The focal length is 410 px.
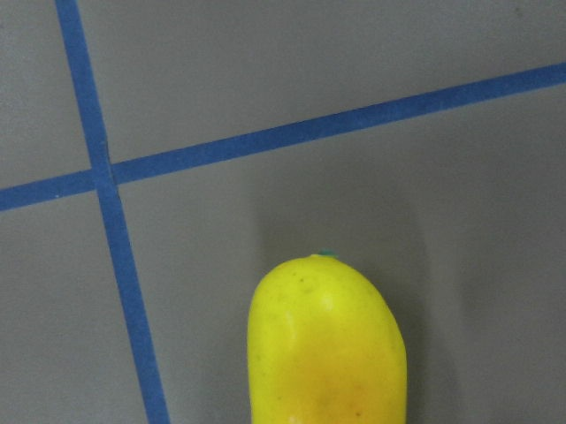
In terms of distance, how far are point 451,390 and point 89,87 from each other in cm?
22.9

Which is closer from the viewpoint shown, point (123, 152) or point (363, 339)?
point (363, 339)

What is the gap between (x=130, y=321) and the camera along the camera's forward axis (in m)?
0.20

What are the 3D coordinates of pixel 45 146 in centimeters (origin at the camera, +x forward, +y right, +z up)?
(19.8, -11.5, 3.3)

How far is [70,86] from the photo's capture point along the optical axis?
0.20 meters

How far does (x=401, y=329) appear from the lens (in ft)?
0.66

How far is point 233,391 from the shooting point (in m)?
0.20

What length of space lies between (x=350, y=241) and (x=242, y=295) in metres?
0.06

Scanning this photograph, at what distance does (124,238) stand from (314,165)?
0.10m

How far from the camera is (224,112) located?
0.20 m

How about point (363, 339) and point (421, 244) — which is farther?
point (421, 244)

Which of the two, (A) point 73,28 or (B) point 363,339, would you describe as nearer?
(B) point 363,339

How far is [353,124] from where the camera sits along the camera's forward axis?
0.646ft

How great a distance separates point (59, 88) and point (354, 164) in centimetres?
14.7

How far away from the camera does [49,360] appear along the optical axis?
0.20m

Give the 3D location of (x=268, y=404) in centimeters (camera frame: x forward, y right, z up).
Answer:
(15.3, -0.5, -7.1)

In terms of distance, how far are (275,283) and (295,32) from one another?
0.12 metres

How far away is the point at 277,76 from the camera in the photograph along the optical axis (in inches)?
7.76

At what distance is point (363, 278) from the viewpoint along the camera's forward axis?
165 mm

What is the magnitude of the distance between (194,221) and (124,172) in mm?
41

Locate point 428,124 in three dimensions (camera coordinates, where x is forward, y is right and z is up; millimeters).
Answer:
(197, 70, 43)
